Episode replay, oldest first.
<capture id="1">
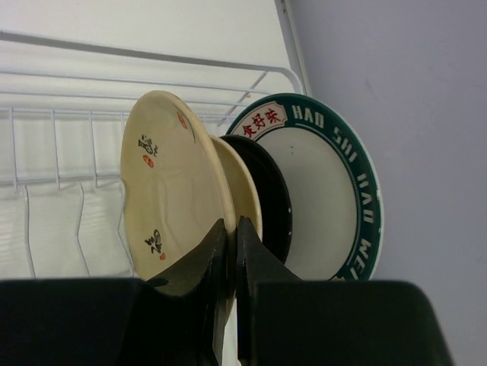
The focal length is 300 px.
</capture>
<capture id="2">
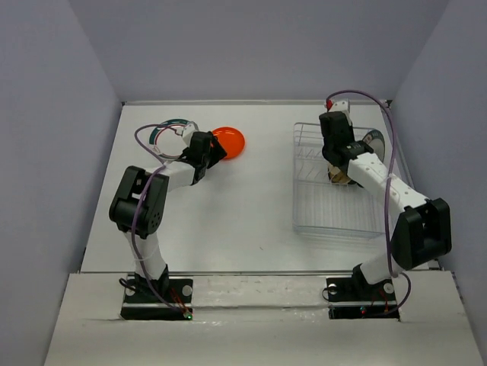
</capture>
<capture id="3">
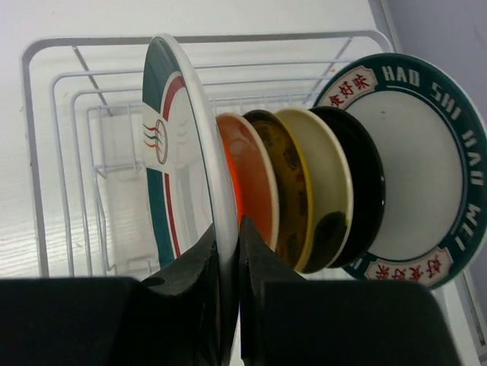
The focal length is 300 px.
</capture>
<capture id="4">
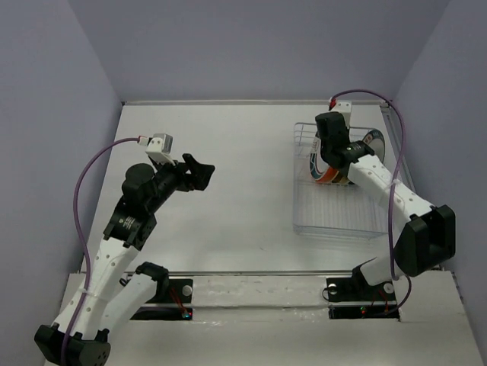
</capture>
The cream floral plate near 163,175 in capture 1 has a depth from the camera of 20.2 cm.
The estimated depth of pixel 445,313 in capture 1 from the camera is 38.2 cm.
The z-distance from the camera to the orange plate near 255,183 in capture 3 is 22.1 cm.
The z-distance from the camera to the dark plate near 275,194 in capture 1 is 23.8 cm.
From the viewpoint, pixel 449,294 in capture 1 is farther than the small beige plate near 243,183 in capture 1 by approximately 14.6 cm.
